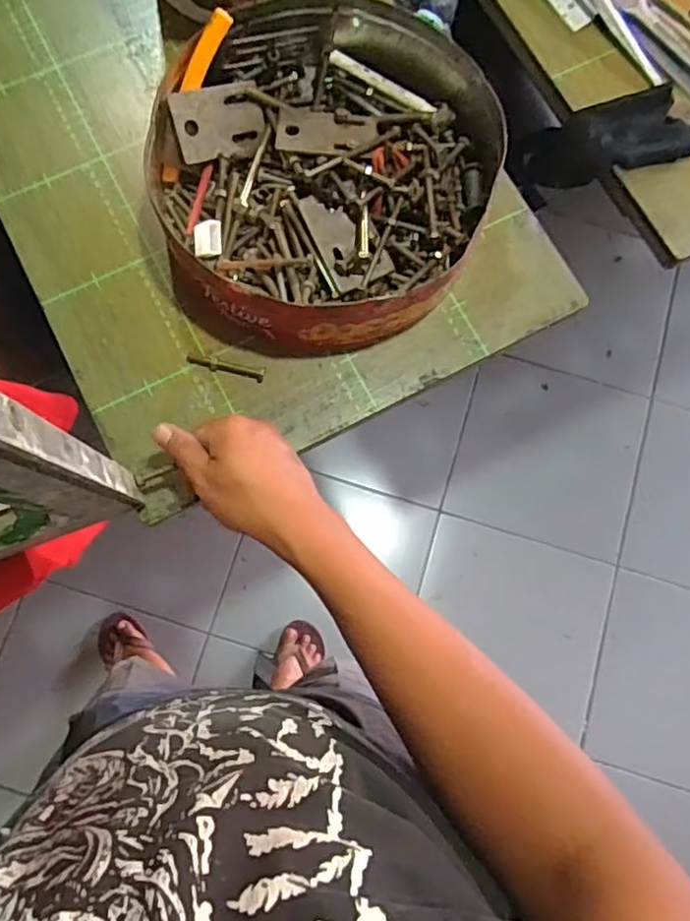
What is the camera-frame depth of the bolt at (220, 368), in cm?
50.2
